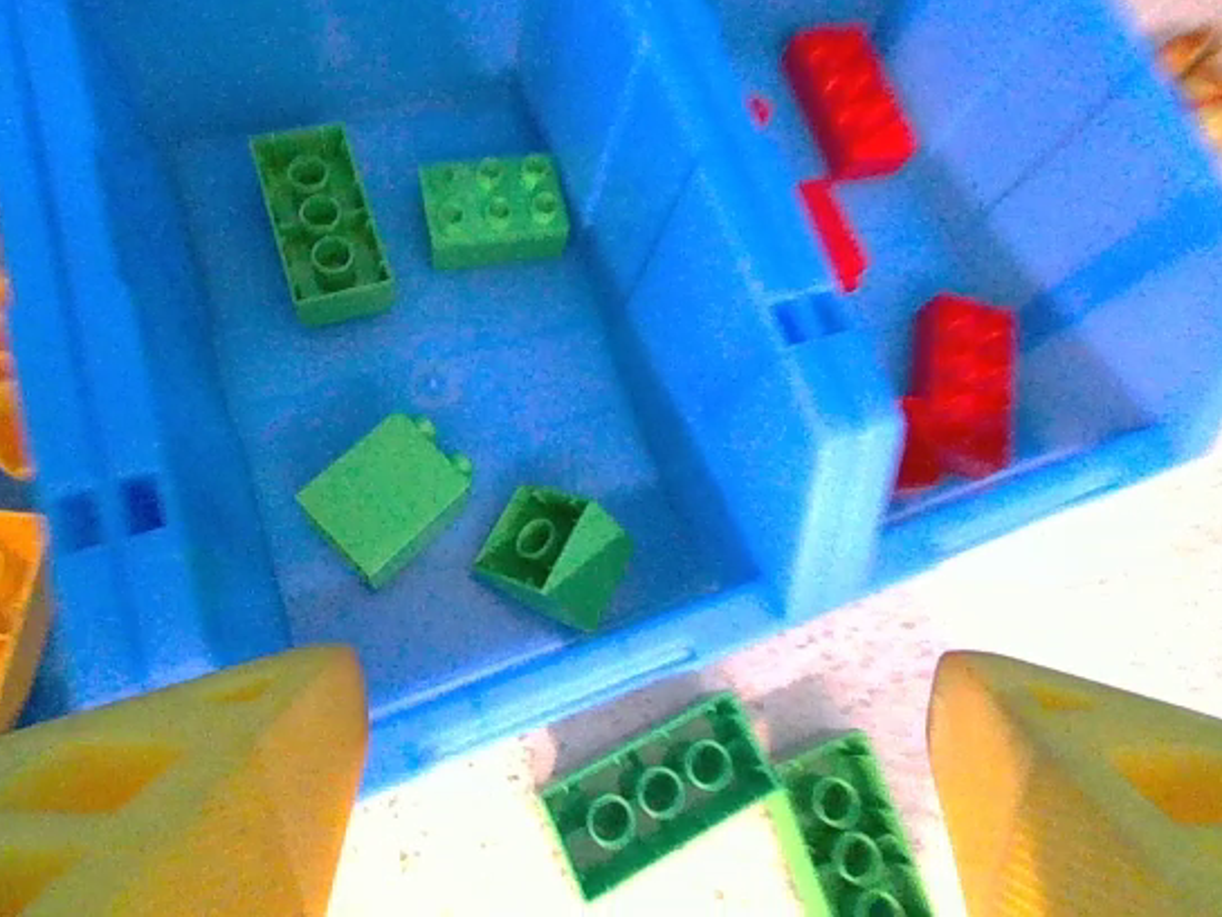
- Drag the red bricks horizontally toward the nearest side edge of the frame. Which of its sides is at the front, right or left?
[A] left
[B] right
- [B] right
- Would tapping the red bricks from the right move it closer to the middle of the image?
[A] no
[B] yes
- [B] yes
